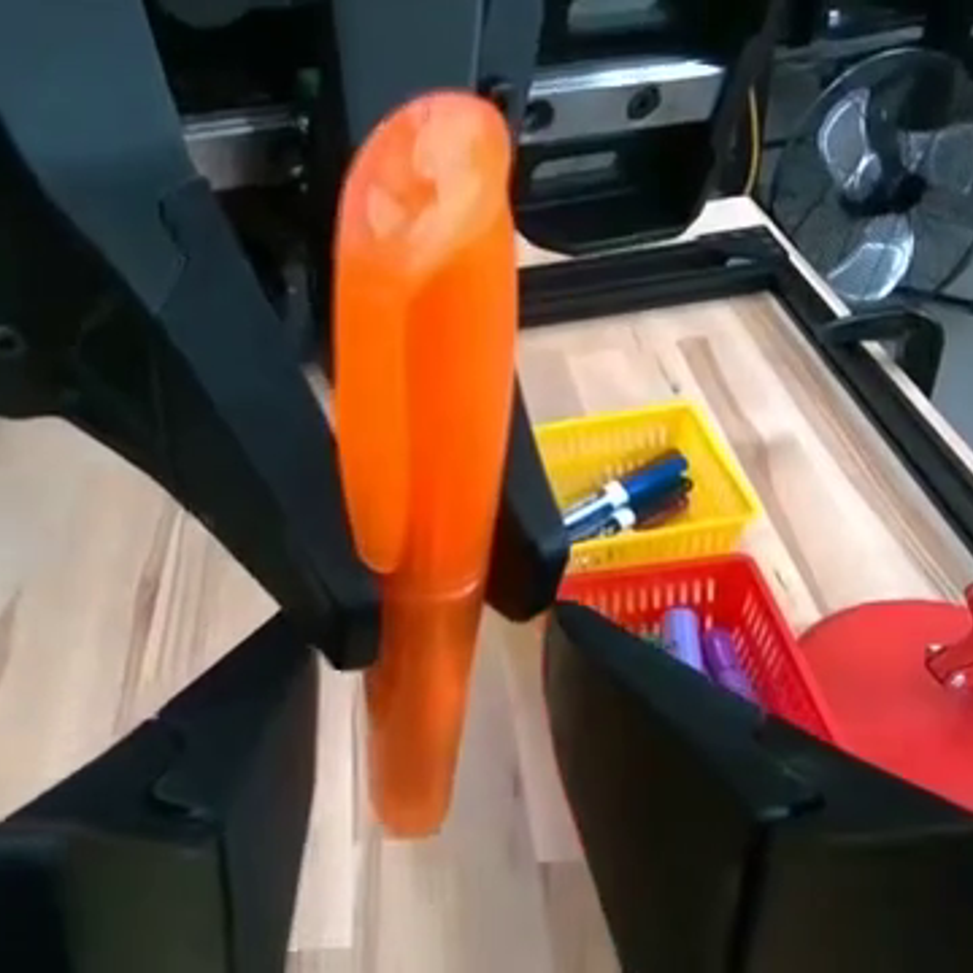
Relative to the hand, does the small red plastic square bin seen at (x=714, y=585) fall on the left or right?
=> right
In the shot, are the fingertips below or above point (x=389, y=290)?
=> below
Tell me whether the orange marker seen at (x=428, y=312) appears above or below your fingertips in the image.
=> above
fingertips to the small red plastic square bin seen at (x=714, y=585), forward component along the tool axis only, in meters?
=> 0.317 m
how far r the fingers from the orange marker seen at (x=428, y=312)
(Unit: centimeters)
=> 5.8 cm
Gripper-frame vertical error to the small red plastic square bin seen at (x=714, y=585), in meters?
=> 0.156 m down
